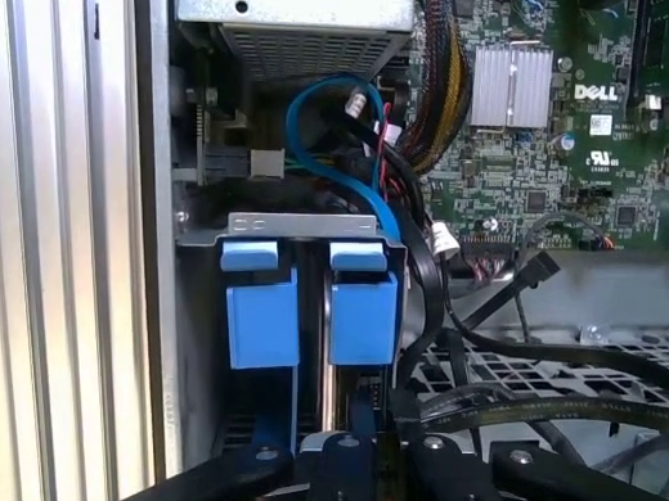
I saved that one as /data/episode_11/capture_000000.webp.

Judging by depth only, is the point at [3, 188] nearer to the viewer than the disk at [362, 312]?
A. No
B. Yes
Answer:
A
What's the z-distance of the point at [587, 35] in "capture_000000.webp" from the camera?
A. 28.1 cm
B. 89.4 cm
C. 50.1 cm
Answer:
A
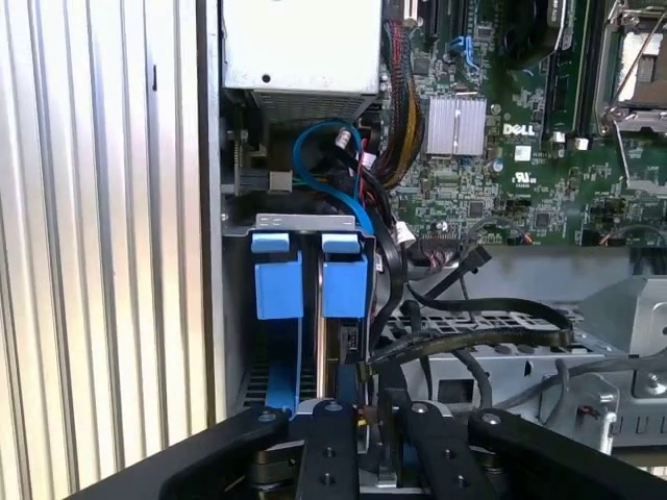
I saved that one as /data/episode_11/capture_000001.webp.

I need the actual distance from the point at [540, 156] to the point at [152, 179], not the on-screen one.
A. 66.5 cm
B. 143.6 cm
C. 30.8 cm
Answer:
C
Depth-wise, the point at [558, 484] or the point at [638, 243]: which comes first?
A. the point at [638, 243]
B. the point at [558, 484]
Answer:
B
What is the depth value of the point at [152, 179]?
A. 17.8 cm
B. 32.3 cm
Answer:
B
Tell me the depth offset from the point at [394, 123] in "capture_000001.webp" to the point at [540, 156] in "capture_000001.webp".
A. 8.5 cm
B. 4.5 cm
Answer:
A
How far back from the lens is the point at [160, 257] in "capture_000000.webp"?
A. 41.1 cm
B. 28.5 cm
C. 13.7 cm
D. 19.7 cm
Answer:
C
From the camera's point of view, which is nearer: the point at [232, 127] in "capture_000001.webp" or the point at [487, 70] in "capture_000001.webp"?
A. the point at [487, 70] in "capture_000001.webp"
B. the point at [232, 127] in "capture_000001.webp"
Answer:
B
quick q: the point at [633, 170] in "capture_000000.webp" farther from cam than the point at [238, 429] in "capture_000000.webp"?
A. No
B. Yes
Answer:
B
